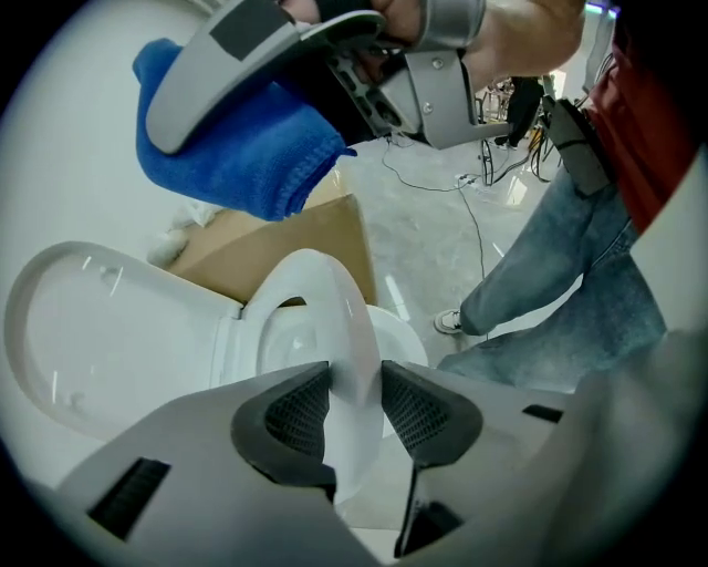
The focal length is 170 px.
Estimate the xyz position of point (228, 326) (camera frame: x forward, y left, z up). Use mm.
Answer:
(426, 377, -132)

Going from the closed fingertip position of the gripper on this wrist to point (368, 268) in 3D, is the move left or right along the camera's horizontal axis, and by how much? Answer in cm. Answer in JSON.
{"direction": "right", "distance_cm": 3.7}

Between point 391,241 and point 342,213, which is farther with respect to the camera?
point 391,241

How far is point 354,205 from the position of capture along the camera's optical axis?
315 mm

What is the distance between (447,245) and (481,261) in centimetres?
23.1

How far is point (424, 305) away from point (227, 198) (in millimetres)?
888

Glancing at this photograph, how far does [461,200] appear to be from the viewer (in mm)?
1069

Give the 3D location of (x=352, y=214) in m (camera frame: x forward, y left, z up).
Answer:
(0.329, 0.003, 0.140)

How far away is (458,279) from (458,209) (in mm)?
579

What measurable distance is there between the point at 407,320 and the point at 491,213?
1.032 m

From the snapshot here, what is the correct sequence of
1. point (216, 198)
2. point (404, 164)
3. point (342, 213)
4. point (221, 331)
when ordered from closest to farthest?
point (216, 198), point (342, 213), point (221, 331), point (404, 164)

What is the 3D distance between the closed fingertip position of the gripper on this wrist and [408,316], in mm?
772

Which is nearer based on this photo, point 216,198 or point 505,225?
point 216,198

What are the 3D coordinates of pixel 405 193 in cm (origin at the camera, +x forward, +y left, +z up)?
(122.1, -41.8, 71.9)

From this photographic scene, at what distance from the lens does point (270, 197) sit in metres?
0.082

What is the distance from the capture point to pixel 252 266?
1.265 ft

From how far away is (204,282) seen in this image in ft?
1.226

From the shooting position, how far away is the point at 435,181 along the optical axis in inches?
48.12

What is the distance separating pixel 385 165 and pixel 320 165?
1802 millimetres

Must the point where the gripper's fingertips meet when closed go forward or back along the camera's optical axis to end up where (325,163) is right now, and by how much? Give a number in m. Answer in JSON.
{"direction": "back", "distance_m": 0.024}

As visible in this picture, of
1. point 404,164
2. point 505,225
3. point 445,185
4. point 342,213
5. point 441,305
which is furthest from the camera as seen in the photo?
point 404,164

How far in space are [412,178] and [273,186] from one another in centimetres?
158.9

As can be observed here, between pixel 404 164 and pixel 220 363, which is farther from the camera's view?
pixel 404 164

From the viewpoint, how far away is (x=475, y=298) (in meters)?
0.490

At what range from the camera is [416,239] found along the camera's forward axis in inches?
39.71

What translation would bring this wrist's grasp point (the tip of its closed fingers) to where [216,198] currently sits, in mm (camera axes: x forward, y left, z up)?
(-35, 87, 102)

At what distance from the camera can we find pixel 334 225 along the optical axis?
0.342 metres
